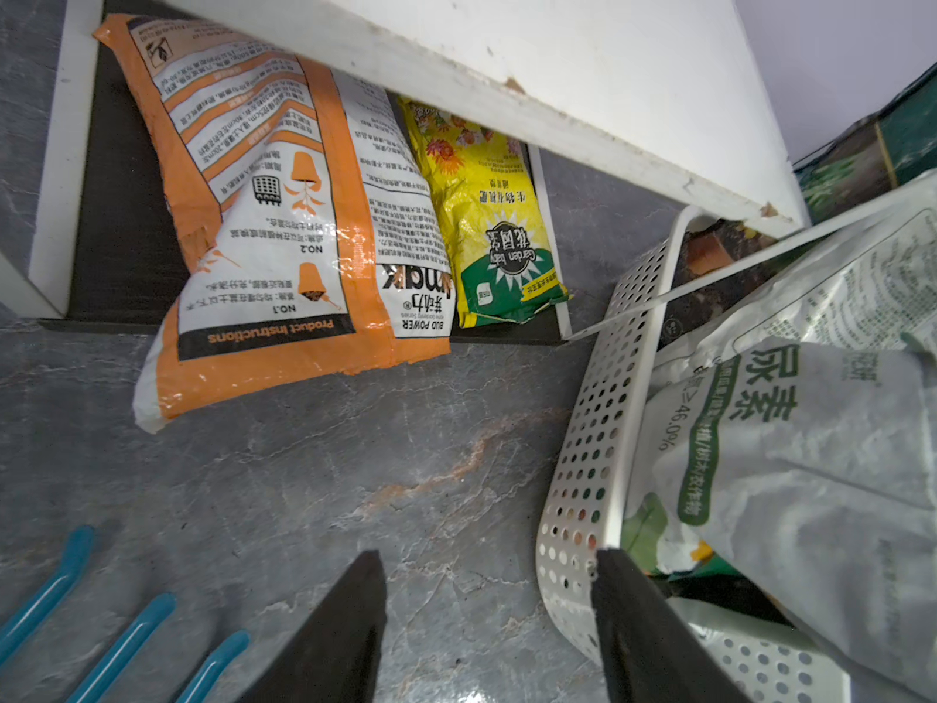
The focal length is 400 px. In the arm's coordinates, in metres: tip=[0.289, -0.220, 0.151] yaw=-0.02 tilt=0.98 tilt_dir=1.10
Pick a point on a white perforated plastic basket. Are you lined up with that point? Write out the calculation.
White perforated plastic basket: at (577, 516)
Going straight down, the gripper lands at: (340, 542)
Offset right in the picture ≈ 0.115 m
Offset up in the picture ≈ 0.011 m
Picture right, in the arm's axes = (cos(yaw), sin(yaw)) = (cos(-0.02), sin(-0.02)) = (1.000, -0.020)
Picture up, in the arm's axes = (-sin(yaw), cos(yaw)) = (0.020, 1.000)
Move = offset right * picture right + offset up * picture up = 0.115 * (1.000, -0.020) + 0.011 * (0.020, 1.000) = (0.115, 0.009) m
Target = tip + move = (0.289, -0.220) + (0.115, 0.009) = (0.404, -0.211) m
Length of the move = sqrt(0.115^2 + 0.009^2) = 0.115 m
Lined up (within 0.02 m)? 0.115 >= 0.02, so no
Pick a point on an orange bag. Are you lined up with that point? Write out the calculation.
Orange bag: at (315, 291)
Going straight down, the gripper lands at: (340, 542)
Offset right in the picture ≈ -0.040 m
Offset up in the picture ≈ 0.091 m
Picture right, in the arm's axes = (cos(yaw), sin(yaw)) = (cos(-0.02), sin(-0.02)) = (1.000, -0.020)
Picture up, in the arm's axes = (-sin(yaw), cos(yaw)) = (0.020, 1.000)
Move = offset right * picture right + offset up * picture up = -0.040 * (1.000, -0.020) + 0.091 * (0.020, 1.000) = (-0.038, 0.092) m
Target = tip + move = (0.289, -0.220) + (-0.038, 0.092) = (0.251, -0.128) m
Length of the move = sqrt((-0.038)^2 + 0.092^2) = 0.100 m
Lined up (within 0.02 m)? 0.100 >= 0.02, so no
